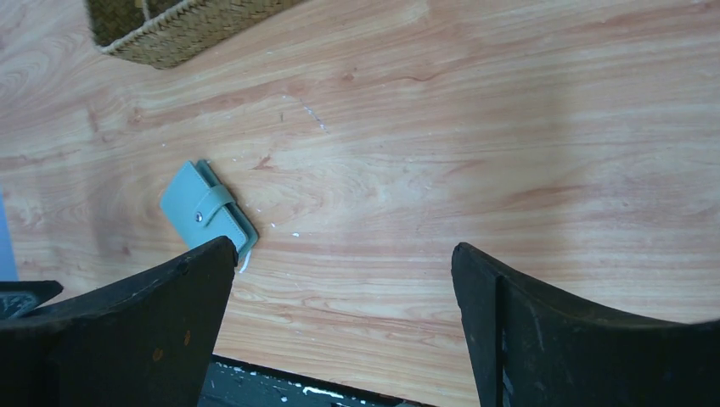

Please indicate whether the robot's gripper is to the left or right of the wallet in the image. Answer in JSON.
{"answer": "right"}
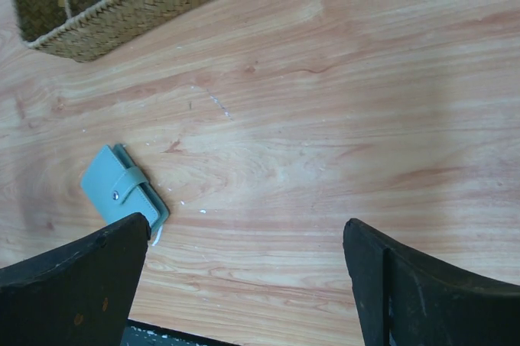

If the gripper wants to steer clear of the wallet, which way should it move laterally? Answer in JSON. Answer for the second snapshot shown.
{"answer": "right"}
